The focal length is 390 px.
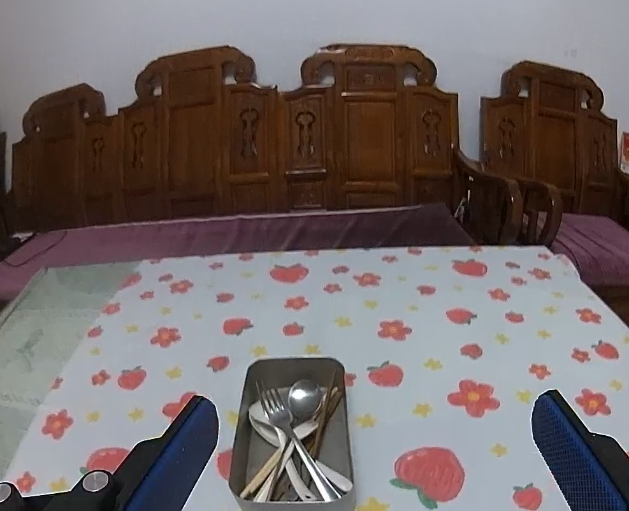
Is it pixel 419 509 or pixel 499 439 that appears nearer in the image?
pixel 419 509

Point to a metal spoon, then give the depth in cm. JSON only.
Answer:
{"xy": [305, 401], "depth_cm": 45.1}

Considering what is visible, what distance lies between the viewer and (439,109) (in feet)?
4.616

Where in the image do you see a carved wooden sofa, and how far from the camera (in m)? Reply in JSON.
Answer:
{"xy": [262, 159], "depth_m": 1.482}

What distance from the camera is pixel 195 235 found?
4.377 ft

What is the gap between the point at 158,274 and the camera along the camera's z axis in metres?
0.834

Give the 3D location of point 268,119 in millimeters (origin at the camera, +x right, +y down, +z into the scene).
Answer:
(-189, -526, 1454)

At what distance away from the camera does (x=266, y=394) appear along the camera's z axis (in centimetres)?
49.8

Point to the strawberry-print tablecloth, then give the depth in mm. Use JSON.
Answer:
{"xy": [440, 338], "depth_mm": 584}

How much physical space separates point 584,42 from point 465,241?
3.797ft

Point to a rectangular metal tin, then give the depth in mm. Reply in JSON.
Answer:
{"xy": [293, 510], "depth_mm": 305}

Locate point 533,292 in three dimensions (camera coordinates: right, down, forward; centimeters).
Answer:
(43.1, 7.0, 68.7)

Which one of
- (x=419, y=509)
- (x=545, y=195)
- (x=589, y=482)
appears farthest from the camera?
(x=545, y=195)

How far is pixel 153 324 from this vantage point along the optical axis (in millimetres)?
664

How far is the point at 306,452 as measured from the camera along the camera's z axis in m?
0.382

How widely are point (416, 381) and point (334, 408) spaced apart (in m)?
0.122

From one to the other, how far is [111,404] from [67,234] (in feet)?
4.357

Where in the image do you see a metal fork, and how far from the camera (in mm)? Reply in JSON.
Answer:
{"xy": [274, 408], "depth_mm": 442}

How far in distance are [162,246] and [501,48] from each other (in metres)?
1.514

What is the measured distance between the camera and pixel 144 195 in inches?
60.08

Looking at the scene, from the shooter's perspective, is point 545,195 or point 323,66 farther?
point 323,66

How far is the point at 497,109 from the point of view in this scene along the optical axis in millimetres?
1391
